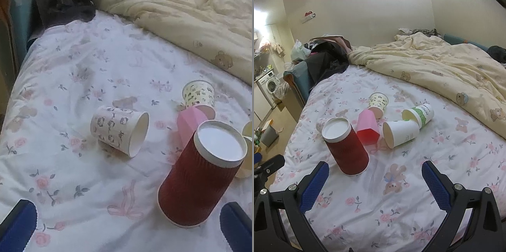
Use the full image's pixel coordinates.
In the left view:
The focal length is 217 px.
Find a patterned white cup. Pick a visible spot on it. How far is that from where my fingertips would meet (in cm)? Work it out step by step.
Where the fingertips would meet: at (127, 197), depth ≈ 13.1 cm
Patterned white cup: at (119, 130), depth ≈ 30.4 cm
Ahead = object depth - fingertip depth = 30.4 - 13.1 = 17.3 cm
Right of the fingertips ≈ -1.1 cm
Down from the fingertips ≈ -5.0 cm
Total distance = √(ahead² + right² + down²) = √(17.3² + (-1.1)² + (-5.0)²) = 18.0 cm
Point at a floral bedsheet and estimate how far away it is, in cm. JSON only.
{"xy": [91, 249], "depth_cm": 22.7}
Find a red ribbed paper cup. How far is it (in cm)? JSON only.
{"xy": [198, 177], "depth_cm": 21.5}
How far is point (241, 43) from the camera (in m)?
0.571
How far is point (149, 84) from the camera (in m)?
0.486
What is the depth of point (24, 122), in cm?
33.4
